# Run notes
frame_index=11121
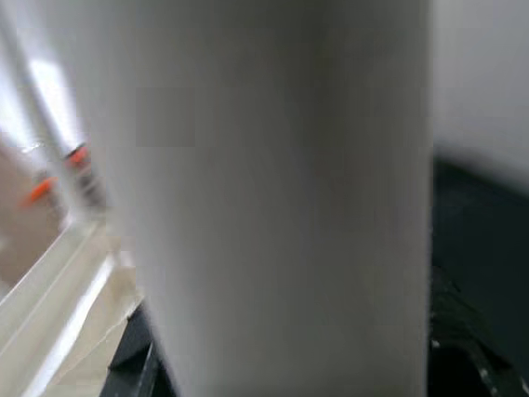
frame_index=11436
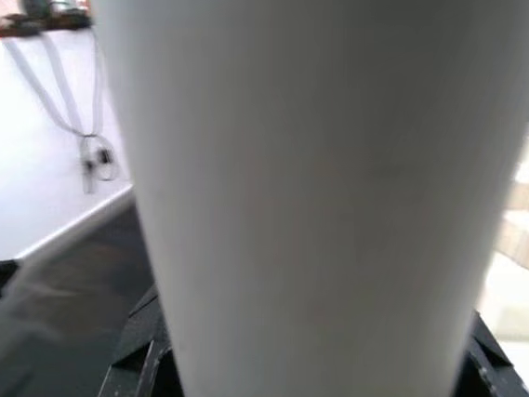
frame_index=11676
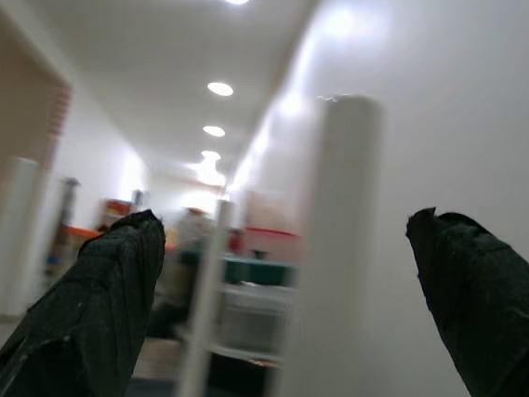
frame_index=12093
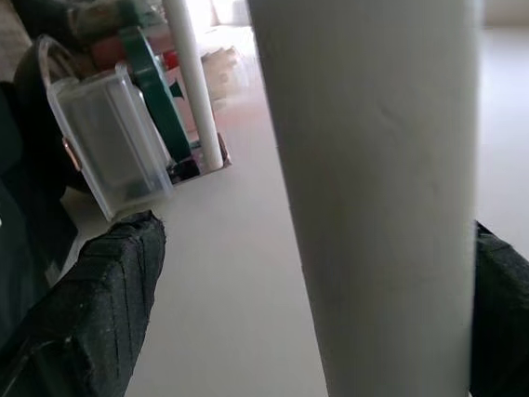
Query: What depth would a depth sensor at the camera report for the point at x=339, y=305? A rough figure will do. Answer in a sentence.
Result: The picture puts the point at x=339, y=305 at a depth of 0.07 meters.
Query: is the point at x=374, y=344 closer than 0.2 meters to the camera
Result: yep
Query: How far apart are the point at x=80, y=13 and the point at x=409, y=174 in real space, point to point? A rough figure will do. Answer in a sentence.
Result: Measured in 3D, the distance from the point at x=80, y=13 to the point at x=409, y=174 is 1.16 meters.
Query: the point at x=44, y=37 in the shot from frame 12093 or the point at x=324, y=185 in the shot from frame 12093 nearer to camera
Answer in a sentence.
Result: When the point at x=44, y=37 in the shot from frame 12093 and the point at x=324, y=185 in the shot from frame 12093 are compared by distance to the camera, the closer is the point at x=324, y=185 in the shot from frame 12093.
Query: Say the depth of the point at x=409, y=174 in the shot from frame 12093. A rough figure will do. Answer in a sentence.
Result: The depth of the point at x=409, y=174 in the shot from frame 12093 is 0.06 meters.
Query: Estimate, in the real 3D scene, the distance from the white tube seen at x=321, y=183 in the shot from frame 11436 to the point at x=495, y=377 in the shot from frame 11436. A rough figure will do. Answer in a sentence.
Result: In the real scene, the white tube seen at x=321, y=183 in the shot from frame 11436 and the point at x=495, y=377 in the shot from frame 11436 are separated by 0.05 meters, point to point.
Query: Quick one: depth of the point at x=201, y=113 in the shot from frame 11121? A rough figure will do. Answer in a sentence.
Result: By my estimate, the point at x=201, y=113 in the shot from frame 11121 is 0.05 meters from the camera.
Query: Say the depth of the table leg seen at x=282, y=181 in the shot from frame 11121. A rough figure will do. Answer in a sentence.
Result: The range from the camera to the table leg seen at x=282, y=181 in the shot from frame 11121 is 0.05 meters.
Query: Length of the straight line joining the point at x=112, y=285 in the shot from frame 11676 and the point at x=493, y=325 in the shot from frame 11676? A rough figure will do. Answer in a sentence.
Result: Measured point to point, the point at x=112, y=285 in the shot from frame 11676 and the point at x=493, y=325 in the shot from frame 11676 are 0.07 meters apart.
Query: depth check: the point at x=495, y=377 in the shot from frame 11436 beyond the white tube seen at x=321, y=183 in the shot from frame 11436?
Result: yep
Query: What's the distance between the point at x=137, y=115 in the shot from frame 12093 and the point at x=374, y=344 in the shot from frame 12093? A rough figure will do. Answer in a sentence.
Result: From the point at x=137, y=115 in the shot from frame 12093 to the point at x=374, y=344 in the shot from frame 12093 it is 0.73 meters.
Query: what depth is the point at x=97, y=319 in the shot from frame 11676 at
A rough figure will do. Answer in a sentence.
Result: The camera is separated from the point at x=97, y=319 in the shot from frame 11676 by 0.06 meters.
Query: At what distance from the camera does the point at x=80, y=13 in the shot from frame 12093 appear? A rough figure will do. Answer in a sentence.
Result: Measured from the camera, the point at x=80, y=13 in the shot from frame 12093 is 0.97 meters away.
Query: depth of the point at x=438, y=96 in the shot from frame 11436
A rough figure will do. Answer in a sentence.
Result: Seen from the camera, the point at x=438, y=96 in the shot from frame 11436 lies at a depth of 0.04 meters.
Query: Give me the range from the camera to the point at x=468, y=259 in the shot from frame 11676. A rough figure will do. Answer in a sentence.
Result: The distance from the camera to the point at x=468, y=259 in the shot from frame 11676 is 0.08 meters.
